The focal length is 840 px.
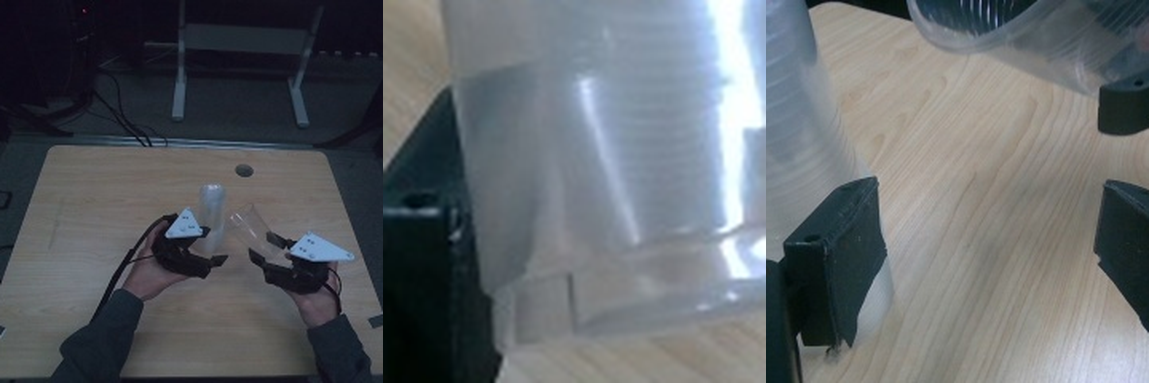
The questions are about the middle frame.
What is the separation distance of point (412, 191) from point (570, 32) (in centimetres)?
2.0

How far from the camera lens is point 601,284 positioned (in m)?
0.07

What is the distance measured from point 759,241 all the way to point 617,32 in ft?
0.07

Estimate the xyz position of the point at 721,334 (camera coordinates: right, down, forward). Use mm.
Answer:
(42, 40, 241)

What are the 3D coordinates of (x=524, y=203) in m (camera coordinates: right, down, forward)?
(-0.004, 0.001, 0.072)

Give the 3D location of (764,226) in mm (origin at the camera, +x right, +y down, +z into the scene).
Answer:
(15, 3, 67)

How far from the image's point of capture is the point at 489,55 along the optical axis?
0.07 meters

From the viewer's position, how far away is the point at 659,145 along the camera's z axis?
0.07 meters

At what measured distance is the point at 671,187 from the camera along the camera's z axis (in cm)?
6.7

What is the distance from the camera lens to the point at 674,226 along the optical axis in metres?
0.07

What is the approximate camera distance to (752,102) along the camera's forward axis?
0.07 meters

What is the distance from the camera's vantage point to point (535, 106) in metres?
0.07

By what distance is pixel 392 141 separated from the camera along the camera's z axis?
298 millimetres

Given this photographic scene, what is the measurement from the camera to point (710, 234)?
0.219 feet
